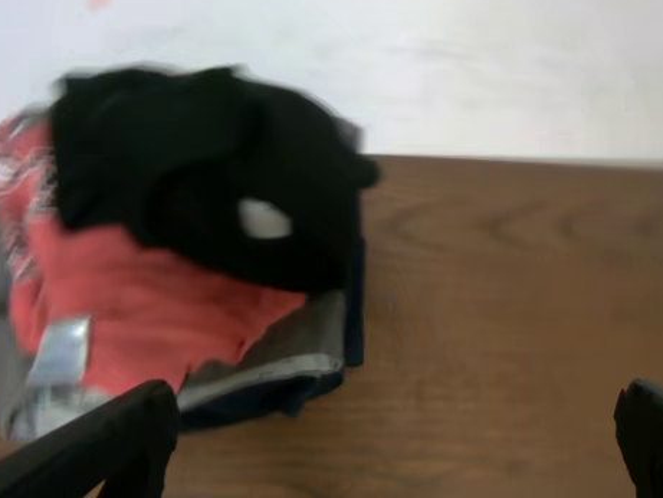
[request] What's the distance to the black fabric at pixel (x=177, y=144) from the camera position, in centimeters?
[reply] It's roughly 24.8 cm from the lens.
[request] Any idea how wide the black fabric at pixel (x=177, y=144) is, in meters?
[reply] Somewhere near 0.114 m.
